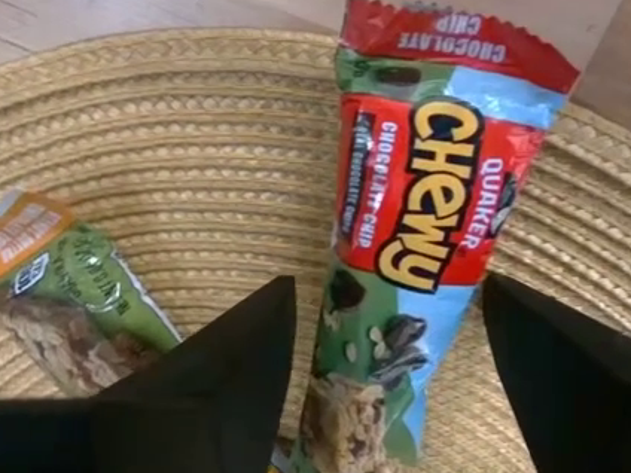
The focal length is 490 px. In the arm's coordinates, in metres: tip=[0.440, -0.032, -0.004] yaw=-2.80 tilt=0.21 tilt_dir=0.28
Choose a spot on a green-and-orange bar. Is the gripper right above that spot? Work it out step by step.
Green-and-orange bar: at (64, 292)
Going straight down, the gripper lands at: (392, 292)
Error right in the picture ≈ -0.071 m
Error up in the picture ≈ 0.001 m
Picture right, in the arm's axes = (cos(yaw), sin(yaw)) = (cos(-2.80), sin(-2.80)) = (-0.942, -0.335)
Picture up, in the arm's axes = (-sin(yaw), cos(yaw)) = (0.335, -0.942)
Move = error right * picture right + error up * picture up = -0.071 * (-0.942, -0.335) + 0.001 * (0.335, -0.942) = (0.067, 0.023) m
New position = tip + move = (0.440, -0.032) + (0.067, 0.023) = (0.507, -0.009) m
Distance to move = sqrt(0.067^2 + 0.023^2) = 0.071 m
Lined up (within 0.02 m)? 0.071 >= 0.02, so no
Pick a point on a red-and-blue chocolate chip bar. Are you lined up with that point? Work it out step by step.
Red-and-blue chocolate chip bar: at (421, 225)
Going straight down, the gripper lands at: (392, 292)
Error right in the picture ≈ 0.006 m
Error up in the picture ≈ 0.023 m
Picture right, in the arm's axes = (cos(yaw), sin(yaw)) = (cos(-2.80), sin(-2.80)) = (-0.942, -0.335)
Picture up, in the arm's axes = (-sin(yaw), cos(yaw)) = (0.335, -0.942)
Move = error right * picture right + error up * picture up = 0.006 * (-0.942, -0.335) + 0.023 * (0.335, -0.942) = (0.002, -0.024) m
New position = tip + move = (0.440, -0.032) + (0.002, -0.024) = (0.442, -0.056) m
Distance to move = sqrt(0.002^2 + (-0.024)^2) = 0.024 m
Lined up (within 0.02 m)? 0.024 >= 0.02, so no
